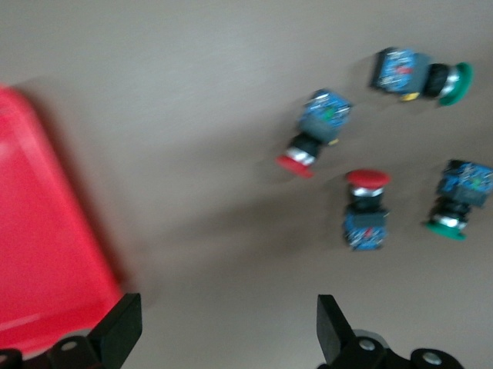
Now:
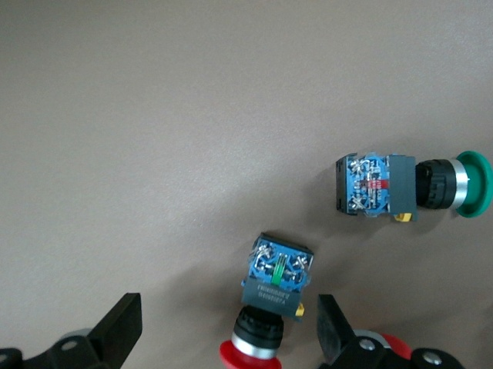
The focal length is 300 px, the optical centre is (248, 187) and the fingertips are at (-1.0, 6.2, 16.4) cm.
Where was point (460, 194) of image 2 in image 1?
[448, 87]
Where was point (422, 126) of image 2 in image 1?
[441, 39]
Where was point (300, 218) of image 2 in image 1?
[343, 87]
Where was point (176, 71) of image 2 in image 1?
out of view
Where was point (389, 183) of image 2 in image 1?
[411, 70]
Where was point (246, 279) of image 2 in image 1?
[305, 115]
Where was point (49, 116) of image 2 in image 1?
out of view
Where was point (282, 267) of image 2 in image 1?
[332, 110]
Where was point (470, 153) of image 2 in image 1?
[463, 64]
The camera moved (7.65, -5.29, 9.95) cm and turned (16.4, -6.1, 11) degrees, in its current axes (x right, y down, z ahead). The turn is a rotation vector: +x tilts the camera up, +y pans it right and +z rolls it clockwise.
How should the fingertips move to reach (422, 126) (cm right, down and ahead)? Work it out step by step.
Same point in image 1: (441, 39)
Lens distortion: small, but there's too little parallax to triangulate reliably
Depth: about 19.3 cm
Right of the camera = (x - centre x) * depth / focal length = (422 - 248) * 19.3 / 300 = 11.2 cm
Down from the camera = (y - centre y) * depth / focal length = (126 - 187) * 19.3 / 300 = -3.9 cm
From the fingertips = (right, down, depth) - fingertips = (11.2, -3.9, 19.3) - (-1.0, 6.2, 16.4) = (12.2, -10.1, 2.9) cm
Between the fingers? no
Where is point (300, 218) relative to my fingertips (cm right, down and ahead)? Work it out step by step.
Same point in image 1: (343, 87)
Lens distortion: small
Without the rotation = (343, 87) rotated by (-16.4, 6.1, -11) degrees = (360, 155)
Shift in y = 155 - 218 = -63 px
Pixels from centre = 155 - 187 = -32 px
Depth = (focal length * move down - pixels from centre * move ahead) / shift = (300 * (-5.29) - (-32) * 9.95) / (-63) = (-1587 - (-318.4)) / (-63) = -1268.6 / (-63) = 20.1 cm
Right of the camera = (x - centre x) * depth / focal length = (300 - 248) * 20.1 / 300 = 3.5 cm
Down from the camera = (y - centre y) * depth / focal length = (218 - 187) * 20.1 / 300 = 2.1 cm
From the fingertips = (right, down, depth) - fingertips = (3.5, 2.1, 20.1) - (-1.0, 6.2, 16.4) = (4.5, -4.1, 3.7) cm
Between the fingers? no
